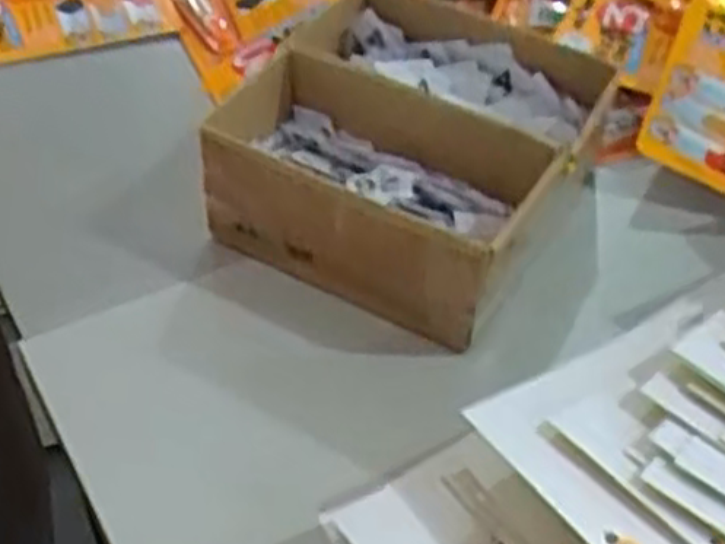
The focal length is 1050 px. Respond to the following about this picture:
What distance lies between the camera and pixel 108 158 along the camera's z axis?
616 mm

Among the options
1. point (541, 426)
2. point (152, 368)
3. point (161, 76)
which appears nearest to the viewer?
point (541, 426)

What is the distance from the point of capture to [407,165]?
0.55 metres

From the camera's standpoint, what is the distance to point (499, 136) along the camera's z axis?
534 mm

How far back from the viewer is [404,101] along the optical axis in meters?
0.55

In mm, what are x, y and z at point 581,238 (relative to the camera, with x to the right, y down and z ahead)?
(118, -18, 568)

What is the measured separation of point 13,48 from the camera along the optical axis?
687mm

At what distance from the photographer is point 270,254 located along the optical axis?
0.55m

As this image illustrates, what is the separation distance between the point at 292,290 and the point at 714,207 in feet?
0.77

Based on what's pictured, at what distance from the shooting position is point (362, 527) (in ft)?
1.39

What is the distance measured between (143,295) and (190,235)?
45mm

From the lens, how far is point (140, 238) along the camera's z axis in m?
0.57

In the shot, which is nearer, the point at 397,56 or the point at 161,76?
the point at 397,56

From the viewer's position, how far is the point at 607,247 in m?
0.57

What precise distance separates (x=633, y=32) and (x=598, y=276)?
0.18 m

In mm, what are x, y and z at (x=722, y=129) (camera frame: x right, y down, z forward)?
(201, -80, 586)

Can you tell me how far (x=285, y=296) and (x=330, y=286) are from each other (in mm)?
26

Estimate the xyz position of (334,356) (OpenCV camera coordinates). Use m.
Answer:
(-0.014, 0.042, 0.521)

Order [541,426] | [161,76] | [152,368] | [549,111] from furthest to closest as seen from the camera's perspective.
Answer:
[161,76] → [549,111] → [152,368] → [541,426]

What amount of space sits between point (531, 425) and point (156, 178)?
0.29m

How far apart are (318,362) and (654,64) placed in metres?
0.28

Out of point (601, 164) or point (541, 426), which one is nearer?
point (541, 426)
